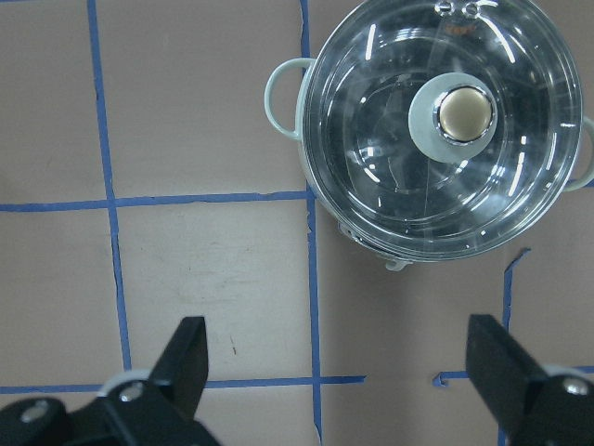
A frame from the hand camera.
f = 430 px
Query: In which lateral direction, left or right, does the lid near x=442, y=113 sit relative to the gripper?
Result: Right.
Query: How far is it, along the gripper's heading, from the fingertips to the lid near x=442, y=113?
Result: 0.176 metres.
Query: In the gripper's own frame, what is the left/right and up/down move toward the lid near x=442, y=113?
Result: Right: 0.084 metres, then up: 0.082 metres.
